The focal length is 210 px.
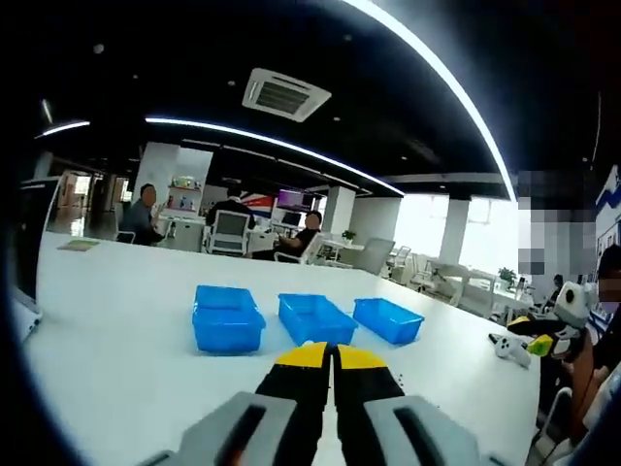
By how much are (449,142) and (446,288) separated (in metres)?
2.81

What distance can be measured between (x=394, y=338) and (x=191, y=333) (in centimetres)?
42.3

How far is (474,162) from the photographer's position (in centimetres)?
255.0

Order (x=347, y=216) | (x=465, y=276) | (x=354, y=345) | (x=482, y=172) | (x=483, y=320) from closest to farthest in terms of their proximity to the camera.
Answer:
(x=354, y=345) → (x=483, y=320) → (x=465, y=276) → (x=482, y=172) → (x=347, y=216)

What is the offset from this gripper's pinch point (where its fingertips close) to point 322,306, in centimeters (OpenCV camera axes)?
(-0.7, 8.6, 37.6)

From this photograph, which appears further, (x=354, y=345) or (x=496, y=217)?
(x=496, y=217)

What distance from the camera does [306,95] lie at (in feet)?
5.91

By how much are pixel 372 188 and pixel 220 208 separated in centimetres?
393.5

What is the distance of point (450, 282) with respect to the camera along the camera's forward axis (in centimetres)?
199.3

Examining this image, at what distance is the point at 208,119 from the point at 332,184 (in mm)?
3495

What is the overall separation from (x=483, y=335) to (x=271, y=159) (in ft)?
16.35

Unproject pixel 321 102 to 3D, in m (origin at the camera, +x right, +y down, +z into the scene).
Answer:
(-0.056, -1.716, 1.908)

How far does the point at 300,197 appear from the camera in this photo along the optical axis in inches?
124.73

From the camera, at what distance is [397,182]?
433.2cm

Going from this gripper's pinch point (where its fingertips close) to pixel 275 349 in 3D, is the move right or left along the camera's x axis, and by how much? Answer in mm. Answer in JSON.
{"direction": "left", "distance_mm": 89}

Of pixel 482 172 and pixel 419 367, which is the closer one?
pixel 419 367

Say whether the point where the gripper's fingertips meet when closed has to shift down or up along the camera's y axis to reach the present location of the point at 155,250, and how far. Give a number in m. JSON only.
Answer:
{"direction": "up", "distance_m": 0.054}

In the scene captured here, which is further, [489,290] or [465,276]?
[465,276]

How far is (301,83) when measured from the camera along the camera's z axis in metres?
1.58

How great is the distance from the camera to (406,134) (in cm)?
248.4

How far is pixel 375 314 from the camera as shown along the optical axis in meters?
0.48

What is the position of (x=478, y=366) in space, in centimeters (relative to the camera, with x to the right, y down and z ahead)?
(35.4, 26.6, 32.2)

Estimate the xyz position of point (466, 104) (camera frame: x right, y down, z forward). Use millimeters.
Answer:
(1374, -1448, 1263)

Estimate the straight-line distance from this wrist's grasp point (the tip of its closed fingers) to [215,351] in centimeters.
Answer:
25.6

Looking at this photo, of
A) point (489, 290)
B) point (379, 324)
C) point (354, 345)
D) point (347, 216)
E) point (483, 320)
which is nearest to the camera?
point (354, 345)

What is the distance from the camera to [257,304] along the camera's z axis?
0.51 meters

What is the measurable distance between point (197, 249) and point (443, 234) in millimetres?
4734
